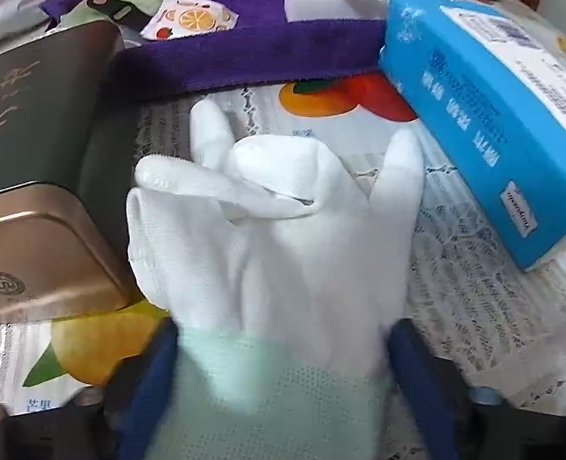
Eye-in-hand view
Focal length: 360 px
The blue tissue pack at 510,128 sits 121 mm from the camera.
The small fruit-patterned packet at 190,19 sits 223 mm from the camera.
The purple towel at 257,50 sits 179 mm from the camera.
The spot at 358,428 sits 93 mm from the camera.
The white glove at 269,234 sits 126 mm from the camera.
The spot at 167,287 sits 104 mm from the camera.
